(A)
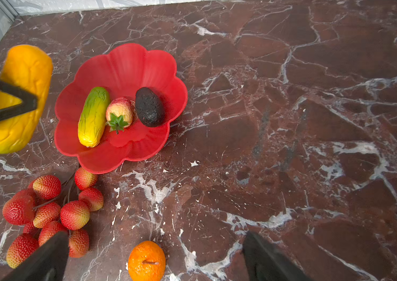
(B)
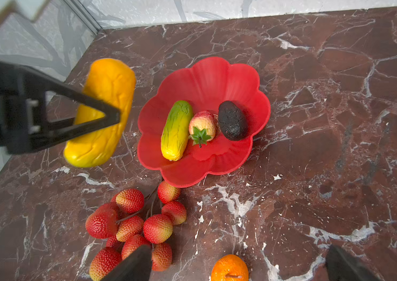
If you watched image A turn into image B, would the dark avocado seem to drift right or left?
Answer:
right
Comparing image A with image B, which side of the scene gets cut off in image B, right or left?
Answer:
right
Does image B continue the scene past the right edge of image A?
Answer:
no
